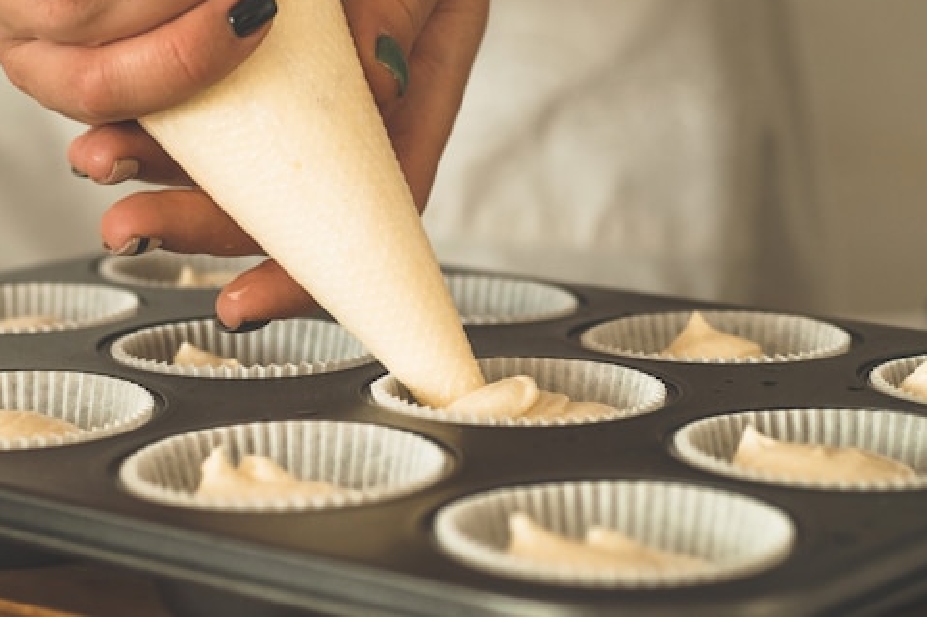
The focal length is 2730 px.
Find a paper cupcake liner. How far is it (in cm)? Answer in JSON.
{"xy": [626, 512], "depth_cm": 54.6}
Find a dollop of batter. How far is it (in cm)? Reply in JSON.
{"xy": [593, 550], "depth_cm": 51.5}
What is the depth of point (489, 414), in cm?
59.8
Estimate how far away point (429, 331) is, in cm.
61.0
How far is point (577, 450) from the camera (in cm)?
56.8
